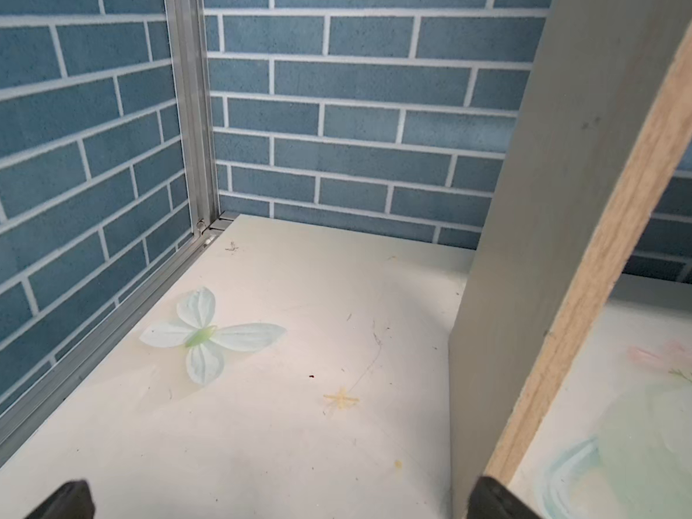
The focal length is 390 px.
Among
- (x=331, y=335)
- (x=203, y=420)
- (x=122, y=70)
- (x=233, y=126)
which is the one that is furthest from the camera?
(x=233, y=126)

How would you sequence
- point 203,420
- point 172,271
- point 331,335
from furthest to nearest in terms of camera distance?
point 172,271 > point 331,335 > point 203,420

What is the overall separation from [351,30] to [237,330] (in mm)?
320

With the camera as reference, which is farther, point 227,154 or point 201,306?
point 227,154

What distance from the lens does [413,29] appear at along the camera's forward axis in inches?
16.31

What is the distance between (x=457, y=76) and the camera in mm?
429

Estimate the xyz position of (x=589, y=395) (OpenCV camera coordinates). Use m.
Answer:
(0.165, 0.089, 0.308)

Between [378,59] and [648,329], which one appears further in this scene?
[378,59]

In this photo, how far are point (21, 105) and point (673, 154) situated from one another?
368mm

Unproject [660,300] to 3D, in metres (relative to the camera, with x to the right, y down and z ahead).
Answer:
(0.284, 0.034, 0.418)

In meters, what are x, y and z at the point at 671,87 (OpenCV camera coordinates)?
(0.078, -0.040, 0.111)

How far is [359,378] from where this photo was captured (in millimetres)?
300

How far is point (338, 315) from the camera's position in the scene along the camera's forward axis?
358 millimetres

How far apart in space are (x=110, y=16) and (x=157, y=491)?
14.89 inches

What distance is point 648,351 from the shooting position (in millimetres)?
353

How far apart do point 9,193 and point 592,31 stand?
0.36 meters

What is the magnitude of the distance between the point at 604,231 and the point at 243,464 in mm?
212

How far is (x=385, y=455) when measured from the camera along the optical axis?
250 millimetres

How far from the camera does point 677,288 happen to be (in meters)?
0.44

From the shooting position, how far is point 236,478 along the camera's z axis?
225 millimetres

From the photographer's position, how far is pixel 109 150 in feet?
1.17

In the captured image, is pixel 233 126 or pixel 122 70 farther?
pixel 233 126

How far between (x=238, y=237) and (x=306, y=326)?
0.565ft
